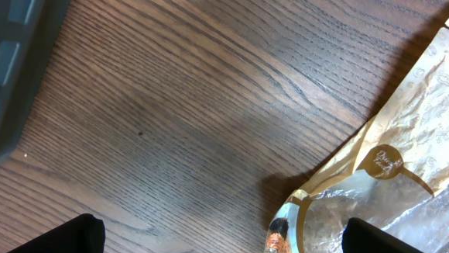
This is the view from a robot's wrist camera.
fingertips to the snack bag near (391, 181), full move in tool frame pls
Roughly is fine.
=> right: 0.11m; down: 0.02m; forward: 0.06m
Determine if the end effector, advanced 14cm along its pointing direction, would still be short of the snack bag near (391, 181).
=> no
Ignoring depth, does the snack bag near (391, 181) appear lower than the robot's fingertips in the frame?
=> no
